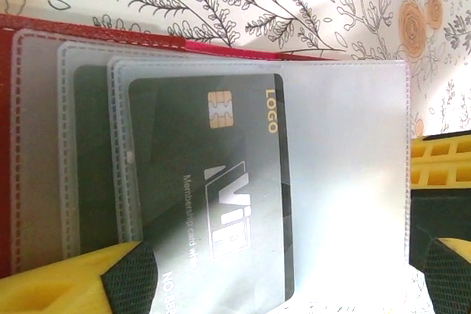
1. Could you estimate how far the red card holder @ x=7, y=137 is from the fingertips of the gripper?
~7.2 cm
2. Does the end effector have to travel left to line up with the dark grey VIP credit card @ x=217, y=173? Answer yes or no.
Yes
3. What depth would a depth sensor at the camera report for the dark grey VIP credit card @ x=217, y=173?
~10.4 cm
